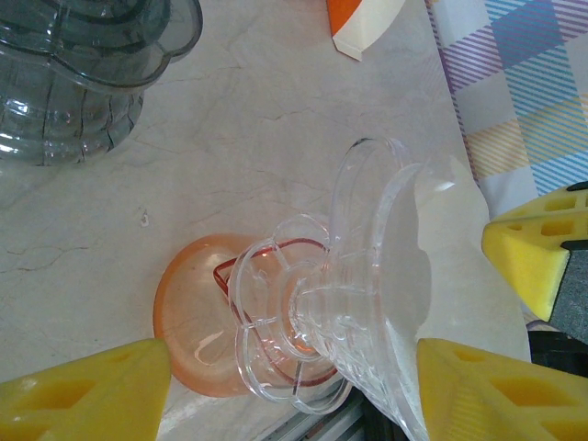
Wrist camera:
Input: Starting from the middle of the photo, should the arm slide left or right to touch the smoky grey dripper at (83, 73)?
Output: left
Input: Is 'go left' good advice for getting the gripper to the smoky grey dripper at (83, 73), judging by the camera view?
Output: yes
